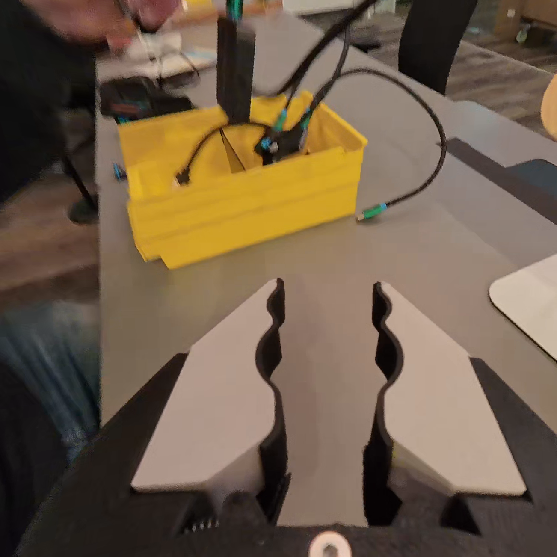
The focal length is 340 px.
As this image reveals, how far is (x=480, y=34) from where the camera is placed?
3.634 m

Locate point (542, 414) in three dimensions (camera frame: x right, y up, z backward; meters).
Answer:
(0.227, -0.116, -0.253)

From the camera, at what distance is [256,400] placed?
0.257ft

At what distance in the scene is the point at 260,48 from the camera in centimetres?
124.2

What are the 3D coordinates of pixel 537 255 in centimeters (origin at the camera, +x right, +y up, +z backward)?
(32.1, 2.9, -38.8)

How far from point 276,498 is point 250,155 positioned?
1.654 ft

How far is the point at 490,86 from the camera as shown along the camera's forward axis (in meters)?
2.625

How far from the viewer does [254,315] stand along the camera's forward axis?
0.111 metres

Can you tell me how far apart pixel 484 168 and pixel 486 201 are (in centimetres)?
9.7

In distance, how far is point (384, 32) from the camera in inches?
156.03

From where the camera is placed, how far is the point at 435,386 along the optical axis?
0.076 meters

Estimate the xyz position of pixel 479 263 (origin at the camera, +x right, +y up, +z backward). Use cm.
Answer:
(24.8, 1.7, -39.3)

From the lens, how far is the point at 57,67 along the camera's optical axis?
0.307 m

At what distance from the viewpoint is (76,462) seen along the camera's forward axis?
0.069 m

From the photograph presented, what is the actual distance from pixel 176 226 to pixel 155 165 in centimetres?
20.0
